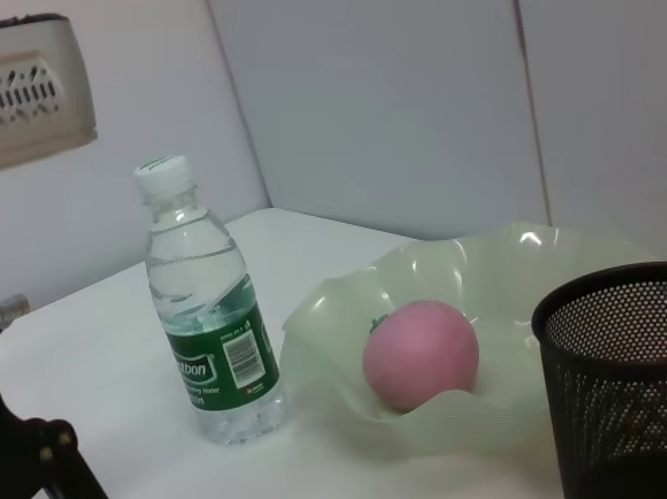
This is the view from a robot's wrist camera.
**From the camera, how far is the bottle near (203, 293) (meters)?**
Maybe 0.463 meters.

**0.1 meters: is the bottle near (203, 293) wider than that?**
no

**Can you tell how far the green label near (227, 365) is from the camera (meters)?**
It's 0.476 meters away.

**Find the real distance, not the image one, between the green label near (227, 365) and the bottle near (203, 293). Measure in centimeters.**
Best guess: 4.6 centimeters.

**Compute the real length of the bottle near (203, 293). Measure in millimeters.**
177 millimeters end to end.

